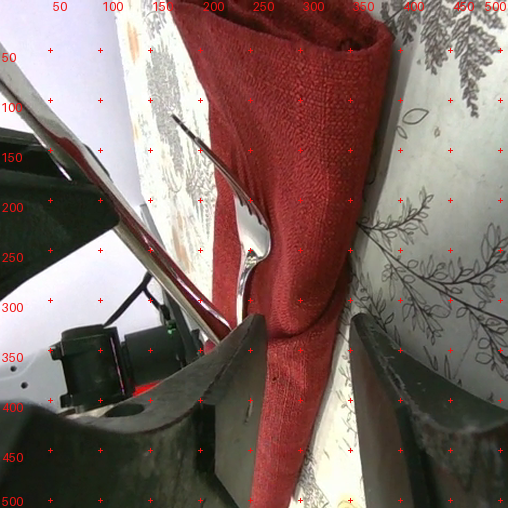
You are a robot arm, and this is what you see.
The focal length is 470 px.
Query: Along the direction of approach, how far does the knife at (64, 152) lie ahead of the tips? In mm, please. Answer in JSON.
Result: {"answer_mm": 8}
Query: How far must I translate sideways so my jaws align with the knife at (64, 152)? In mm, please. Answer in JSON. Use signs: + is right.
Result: {"right_mm": -57}
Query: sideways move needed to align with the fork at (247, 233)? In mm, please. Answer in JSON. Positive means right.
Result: {"right_mm": -25}
